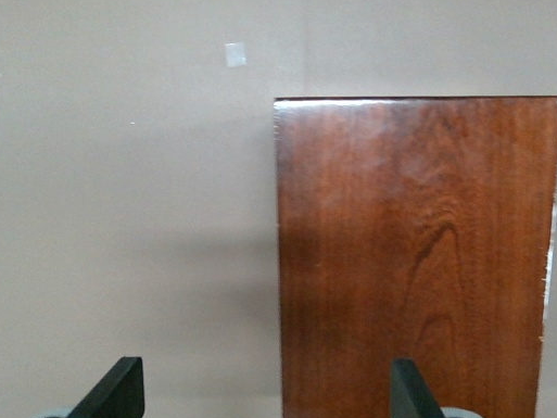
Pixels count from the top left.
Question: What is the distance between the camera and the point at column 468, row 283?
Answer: about 38.9 cm

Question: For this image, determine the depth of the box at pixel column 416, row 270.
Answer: about 38.8 cm

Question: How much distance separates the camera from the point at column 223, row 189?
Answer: about 59.1 cm

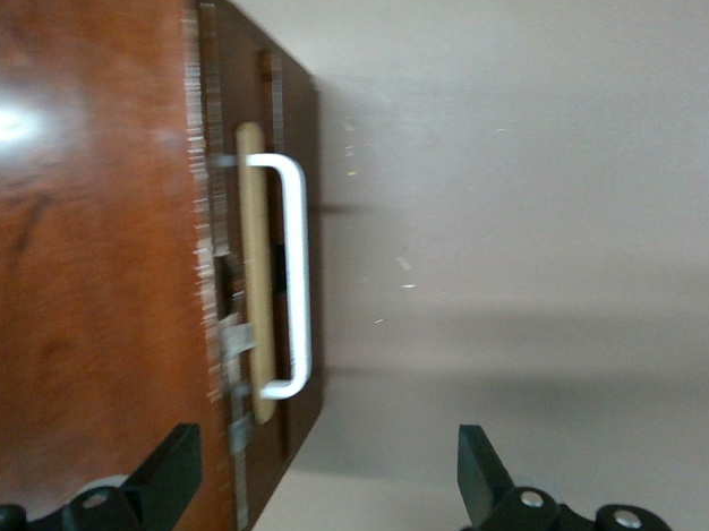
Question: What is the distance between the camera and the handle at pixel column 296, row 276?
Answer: about 29.3 cm

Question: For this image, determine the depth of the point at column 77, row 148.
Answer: about 24.7 cm

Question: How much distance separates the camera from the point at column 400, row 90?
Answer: about 40.8 cm

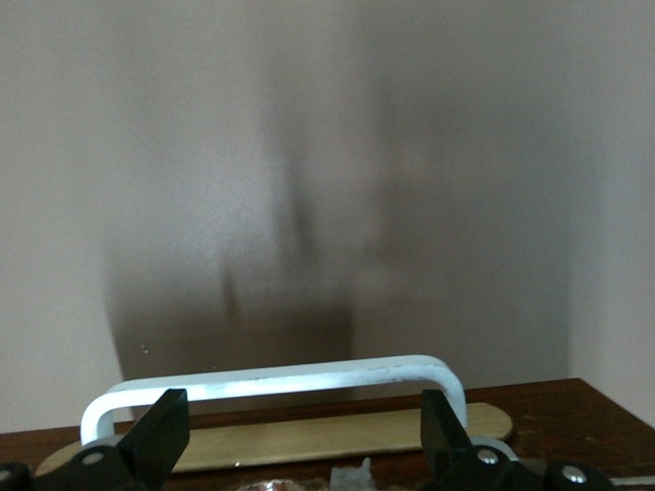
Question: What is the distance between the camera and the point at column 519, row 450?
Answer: about 20.0 cm

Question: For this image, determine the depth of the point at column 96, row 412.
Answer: about 17.3 cm

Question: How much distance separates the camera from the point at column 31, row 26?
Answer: about 26.1 cm

